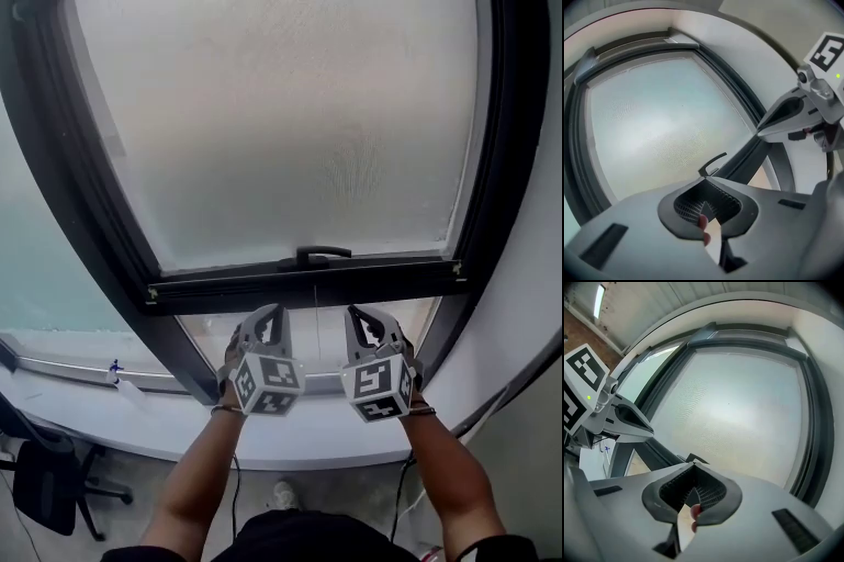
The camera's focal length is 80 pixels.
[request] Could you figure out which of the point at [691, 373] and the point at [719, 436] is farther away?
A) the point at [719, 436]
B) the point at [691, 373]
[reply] B) the point at [691, 373]
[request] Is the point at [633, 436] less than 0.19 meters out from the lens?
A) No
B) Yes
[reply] B) Yes
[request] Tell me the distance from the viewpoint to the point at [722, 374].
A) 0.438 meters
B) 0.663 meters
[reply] A) 0.438 meters
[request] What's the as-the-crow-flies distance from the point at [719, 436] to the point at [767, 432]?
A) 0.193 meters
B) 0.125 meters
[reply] A) 0.193 meters
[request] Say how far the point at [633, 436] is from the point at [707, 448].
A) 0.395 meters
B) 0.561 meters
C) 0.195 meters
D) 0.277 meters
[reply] D) 0.277 meters
